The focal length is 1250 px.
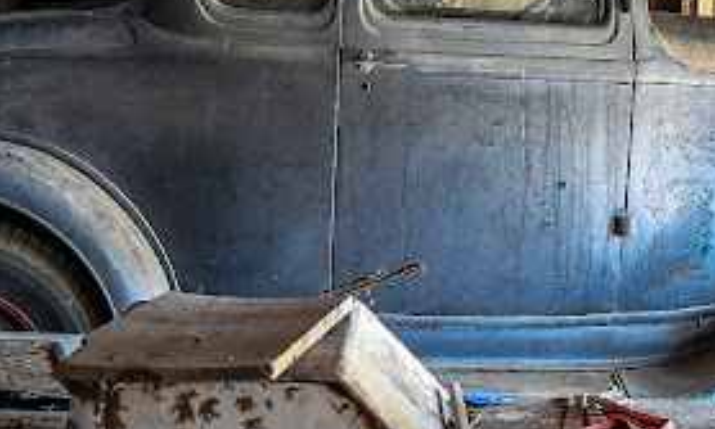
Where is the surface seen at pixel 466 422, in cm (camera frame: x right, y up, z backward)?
(22, -41, -245)

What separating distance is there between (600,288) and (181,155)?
1.45m

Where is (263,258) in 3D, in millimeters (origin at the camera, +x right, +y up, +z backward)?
(-298, -139, -4026)

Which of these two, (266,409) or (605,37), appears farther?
(605,37)

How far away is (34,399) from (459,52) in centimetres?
171

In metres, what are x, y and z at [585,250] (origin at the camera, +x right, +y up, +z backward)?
(0.76, -0.12, -4.11)

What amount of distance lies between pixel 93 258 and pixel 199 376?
1.64 meters

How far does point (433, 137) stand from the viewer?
157 inches

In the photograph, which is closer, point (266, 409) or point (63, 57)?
point (266, 409)

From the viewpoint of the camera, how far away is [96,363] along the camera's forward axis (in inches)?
87.6

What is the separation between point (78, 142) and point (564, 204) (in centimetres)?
157

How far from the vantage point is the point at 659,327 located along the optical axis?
4238 mm

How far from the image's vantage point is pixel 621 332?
421 cm

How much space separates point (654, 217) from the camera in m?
4.15

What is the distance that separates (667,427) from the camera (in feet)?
8.32

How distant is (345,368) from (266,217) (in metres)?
1.85

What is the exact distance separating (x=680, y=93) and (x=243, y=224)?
59.6 inches

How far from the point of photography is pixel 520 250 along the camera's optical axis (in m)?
4.09

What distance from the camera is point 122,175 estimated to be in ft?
13.1

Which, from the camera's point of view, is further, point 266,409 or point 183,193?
point 183,193

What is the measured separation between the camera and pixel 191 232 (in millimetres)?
4013
